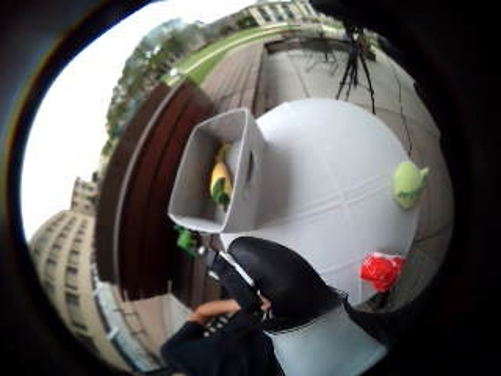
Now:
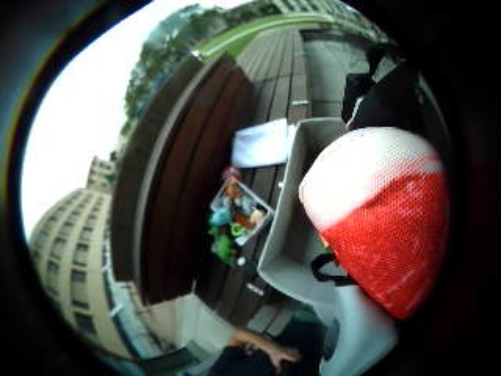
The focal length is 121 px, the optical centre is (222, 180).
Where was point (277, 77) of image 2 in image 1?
[232, 94]
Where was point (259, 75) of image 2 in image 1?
[219, 94]
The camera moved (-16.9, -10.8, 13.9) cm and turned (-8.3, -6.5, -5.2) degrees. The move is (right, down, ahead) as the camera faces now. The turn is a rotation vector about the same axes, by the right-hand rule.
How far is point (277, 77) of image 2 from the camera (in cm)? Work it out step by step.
Match in image 1: (232, 94)
Lens distortion: too large to triangulate
Depth by eye ~ 73.1 cm
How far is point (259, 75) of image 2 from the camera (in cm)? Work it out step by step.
Match in image 1: (219, 94)
Lens distortion: too large to triangulate
Depth by eye ~ 86.6 cm
